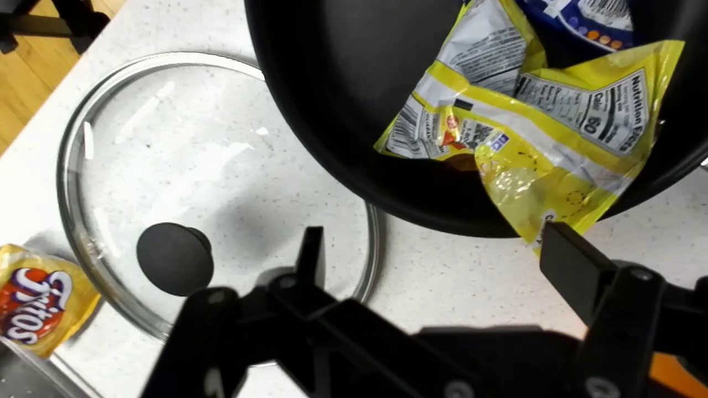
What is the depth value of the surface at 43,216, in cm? 37.4 centimetres or so.
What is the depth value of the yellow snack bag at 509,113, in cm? 20.7 centimetres or so.
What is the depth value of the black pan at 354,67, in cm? 27.7 centimetres or so.
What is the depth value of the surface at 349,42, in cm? 27.2 centimetres or so.
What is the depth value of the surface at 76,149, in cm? 33.6 centimetres or so.
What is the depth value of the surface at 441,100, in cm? 22.0 centimetres or so.
